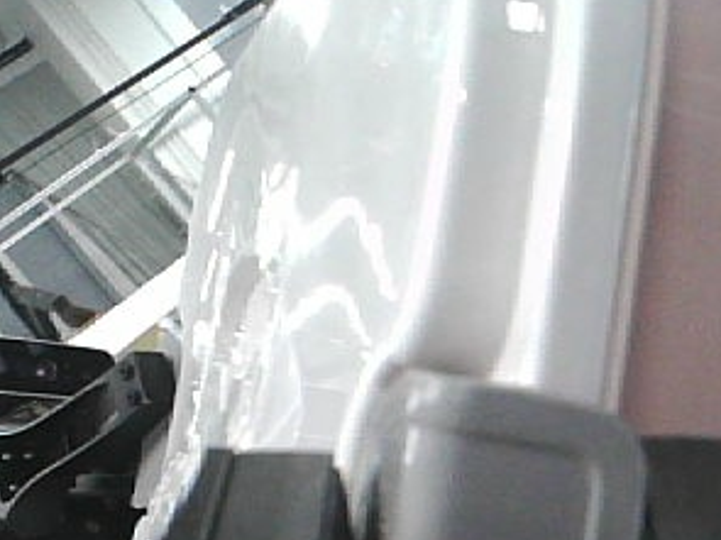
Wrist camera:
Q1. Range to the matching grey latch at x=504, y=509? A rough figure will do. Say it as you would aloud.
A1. Ten centimetres.

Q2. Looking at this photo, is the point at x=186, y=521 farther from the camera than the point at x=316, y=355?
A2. Nope.

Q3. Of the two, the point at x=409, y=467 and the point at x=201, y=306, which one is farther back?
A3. The point at x=201, y=306.

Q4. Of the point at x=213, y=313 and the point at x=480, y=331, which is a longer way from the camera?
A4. The point at x=213, y=313.

